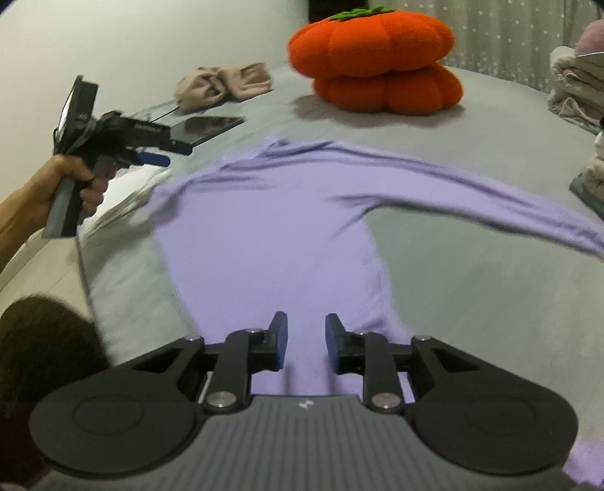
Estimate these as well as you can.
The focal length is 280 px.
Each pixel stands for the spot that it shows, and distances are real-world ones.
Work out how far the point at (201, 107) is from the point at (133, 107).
around 101 cm
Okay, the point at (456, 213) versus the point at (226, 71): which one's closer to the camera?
the point at (456, 213)
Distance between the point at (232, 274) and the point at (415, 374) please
around 20 cm
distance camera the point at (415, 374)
around 8 cm
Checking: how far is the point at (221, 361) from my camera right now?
around 8 cm
